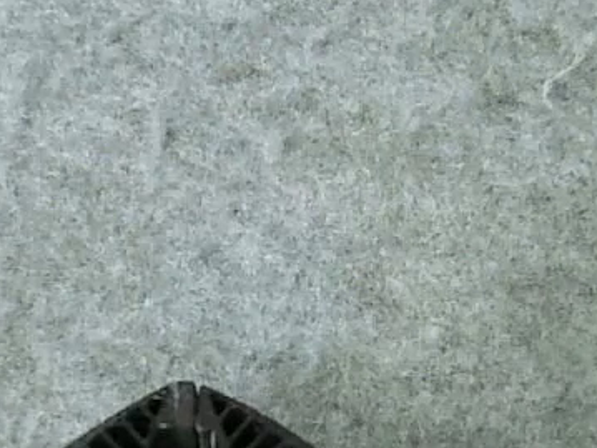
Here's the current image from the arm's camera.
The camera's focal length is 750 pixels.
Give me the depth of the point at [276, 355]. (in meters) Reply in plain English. From where the picture was taken, the point at [276, 355] is about 0.152 meters away.
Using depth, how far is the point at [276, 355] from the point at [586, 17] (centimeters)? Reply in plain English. The segment joining the point at [276, 355] and the point at [586, 17] has a length of 10.8 centimeters.
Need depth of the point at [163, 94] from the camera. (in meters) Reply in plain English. From the viewpoint of this photo, the point at [163, 94] is 0.172 meters away.
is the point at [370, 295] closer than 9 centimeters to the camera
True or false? false
